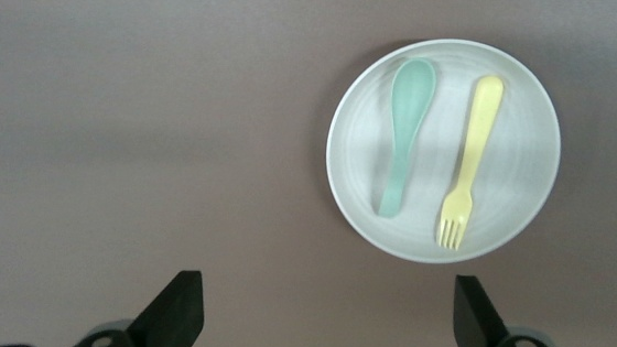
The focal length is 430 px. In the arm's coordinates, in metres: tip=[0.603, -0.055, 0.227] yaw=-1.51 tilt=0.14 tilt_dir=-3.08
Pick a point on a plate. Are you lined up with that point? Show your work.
Plate: at (515, 179)
Where the gripper would land: (344, 151)
Gap right in the image ≈ 0.156 m
Gap up in the image ≈ -0.029 m
Image right, in the arm's axes = (cos(yaw), sin(yaw)) = (cos(-1.51), sin(-1.51)) = (0.061, -0.998)
Image up, in the arm's axes = (-sin(yaw), cos(yaw)) = (0.998, 0.061)
Move = gap right * image right + gap up * image up = 0.156 * (0.061, -0.998) + (-0.029) * (0.998, 0.061) = (-0.019, -0.157) m
Target = tip + move = (0.603, -0.055) + (-0.019, -0.157) = (0.584, -0.212) m
Length of the move = sqrt((-0.019)^2 + (-0.157)^2) = 0.158 m
Lined up (within 0.02 m)? 0.158 >= 0.02, so no
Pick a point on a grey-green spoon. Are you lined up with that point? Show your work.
Grey-green spoon: at (414, 79)
Where the gripper would land: (344, 151)
Gap right in the image ≈ 0.060 m
Gap up in the image ≈ 0.063 m
Image right, in the arm's axes = (cos(yaw), sin(yaw)) = (cos(-1.51), sin(-1.51)) = (0.061, -0.998)
Image up, in the arm's axes = (-sin(yaw), cos(yaw)) = (0.998, 0.061)
Move = gap right * image right + gap up * image up = 0.060 * (0.061, -0.998) + 0.063 * (0.998, 0.061) = (0.067, -0.056) m
Target = tip + move = (0.603, -0.055) + (0.067, -0.056) = (0.670, -0.111) m
Length of the move = sqrt(0.067^2 + (-0.056)^2) = 0.087 m
Lined up (within 0.02 m)? 0.087 >= 0.02, so no
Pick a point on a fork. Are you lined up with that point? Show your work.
Fork: at (456, 208)
Where the gripper would land: (344, 151)
Gap right in the image ≈ 0.103 m
Gap up in the image ≈ -0.057 m
Image right, in the arm's axes = (cos(yaw), sin(yaw)) = (cos(-1.51), sin(-1.51)) = (0.061, -0.998)
Image up, in the arm's axes = (-sin(yaw), cos(yaw)) = (0.998, 0.061)
Move = gap right * image right + gap up * image up = 0.103 * (0.061, -0.998) + (-0.057) * (0.998, 0.061) = (-0.051, -0.106) m
Target = tip + move = (0.603, -0.055) + (-0.051, -0.106) = (0.552, -0.161) m
Length of the move = sqrt((-0.051)^2 + (-0.106)^2) = 0.118 m
Lined up (within 0.02 m)? 0.118 >= 0.02, so no
